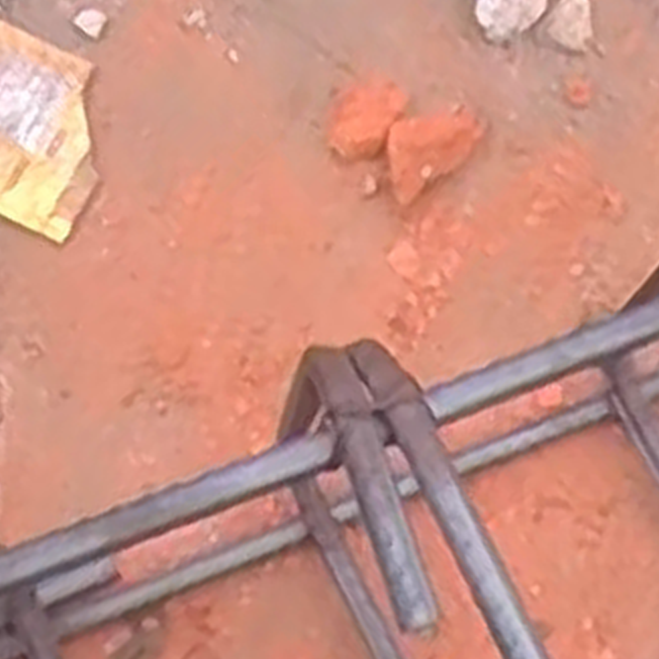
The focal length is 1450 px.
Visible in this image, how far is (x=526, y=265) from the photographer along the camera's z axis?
1.858 ft

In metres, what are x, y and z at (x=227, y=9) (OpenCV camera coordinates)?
(-0.042, -0.132, 0.585)

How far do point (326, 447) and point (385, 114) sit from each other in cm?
24.6

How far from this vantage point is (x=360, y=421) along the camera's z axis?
0.345 m

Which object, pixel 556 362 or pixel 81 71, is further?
pixel 81 71

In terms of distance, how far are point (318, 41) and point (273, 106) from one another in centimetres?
3.4

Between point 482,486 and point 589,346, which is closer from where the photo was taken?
point 589,346

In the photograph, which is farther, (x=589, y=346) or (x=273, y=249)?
(x=273, y=249)

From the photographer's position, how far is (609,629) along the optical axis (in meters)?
0.540

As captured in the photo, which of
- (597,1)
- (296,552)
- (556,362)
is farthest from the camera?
(597,1)

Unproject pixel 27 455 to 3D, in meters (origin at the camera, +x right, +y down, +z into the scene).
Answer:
(-0.113, 0.047, 0.542)

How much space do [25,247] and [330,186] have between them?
0.399 feet

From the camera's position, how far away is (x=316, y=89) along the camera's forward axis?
577mm

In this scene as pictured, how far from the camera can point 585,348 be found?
1.190 ft

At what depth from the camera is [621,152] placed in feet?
1.906

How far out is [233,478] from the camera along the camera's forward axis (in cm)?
34.8

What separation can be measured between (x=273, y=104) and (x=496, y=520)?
0.183 metres

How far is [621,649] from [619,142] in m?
0.195

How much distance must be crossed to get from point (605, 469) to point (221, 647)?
0.513 ft

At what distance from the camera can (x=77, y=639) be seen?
1.703 feet

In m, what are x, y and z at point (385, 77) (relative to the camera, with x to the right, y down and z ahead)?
(0.022, -0.101, 0.573)

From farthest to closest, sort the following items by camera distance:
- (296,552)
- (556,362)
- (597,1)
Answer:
(597,1)
(296,552)
(556,362)

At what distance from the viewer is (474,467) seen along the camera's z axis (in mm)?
540
